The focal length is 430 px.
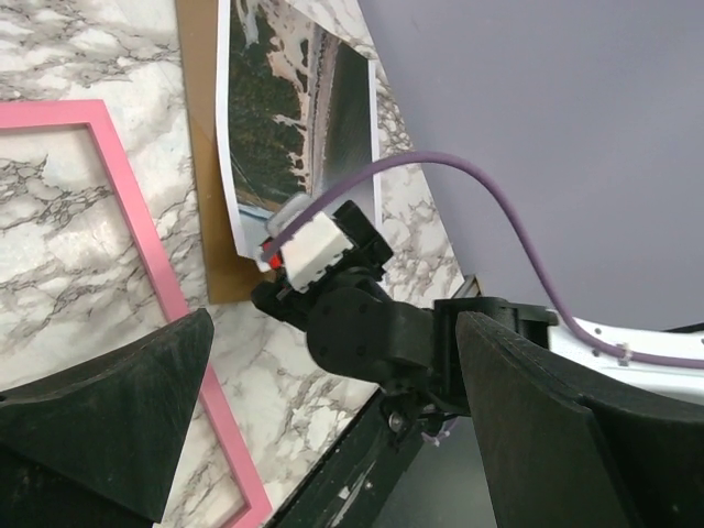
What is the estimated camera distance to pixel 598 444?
66 millimetres

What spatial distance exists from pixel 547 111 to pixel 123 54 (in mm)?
606

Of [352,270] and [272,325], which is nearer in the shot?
[352,270]

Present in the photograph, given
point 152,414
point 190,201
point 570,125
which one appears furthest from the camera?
point 570,125

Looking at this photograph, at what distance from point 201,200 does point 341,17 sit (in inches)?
17.67

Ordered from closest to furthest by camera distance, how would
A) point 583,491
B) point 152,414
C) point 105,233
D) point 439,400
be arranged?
point 583,491, point 152,414, point 439,400, point 105,233

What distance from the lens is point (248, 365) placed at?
0.48 meters

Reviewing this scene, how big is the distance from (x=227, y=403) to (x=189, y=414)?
0.32 m

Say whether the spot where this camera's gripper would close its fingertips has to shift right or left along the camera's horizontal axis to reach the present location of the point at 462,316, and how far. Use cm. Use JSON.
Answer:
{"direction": "right", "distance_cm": 4.2}

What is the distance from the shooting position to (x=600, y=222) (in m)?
0.73

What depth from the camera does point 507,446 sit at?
0.10m

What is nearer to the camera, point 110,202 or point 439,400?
point 439,400

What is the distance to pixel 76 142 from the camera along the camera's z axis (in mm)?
382

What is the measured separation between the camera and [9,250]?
334mm

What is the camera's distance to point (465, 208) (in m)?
0.84

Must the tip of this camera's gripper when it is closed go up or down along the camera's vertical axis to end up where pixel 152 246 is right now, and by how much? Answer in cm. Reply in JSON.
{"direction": "up", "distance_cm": 3.9}

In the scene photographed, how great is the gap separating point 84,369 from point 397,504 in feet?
2.06

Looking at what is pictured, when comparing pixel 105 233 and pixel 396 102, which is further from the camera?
pixel 396 102

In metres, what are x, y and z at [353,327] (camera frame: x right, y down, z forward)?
(-0.001, 0.037, 0.275)

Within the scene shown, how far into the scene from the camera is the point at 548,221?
0.77 metres

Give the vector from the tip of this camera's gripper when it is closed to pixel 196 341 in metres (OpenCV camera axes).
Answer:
(-0.044, 0.004, -0.013)

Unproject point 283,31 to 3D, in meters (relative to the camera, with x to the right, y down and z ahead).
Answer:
(-0.101, -0.334, 0.600)

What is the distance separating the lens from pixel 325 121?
24.95 inches

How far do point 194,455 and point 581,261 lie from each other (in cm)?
69.5

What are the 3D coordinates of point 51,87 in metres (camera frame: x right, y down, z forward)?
(-0.267, -0.159, 0.374)

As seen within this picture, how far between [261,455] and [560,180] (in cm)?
63.1

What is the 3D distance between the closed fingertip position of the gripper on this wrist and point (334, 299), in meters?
0.14
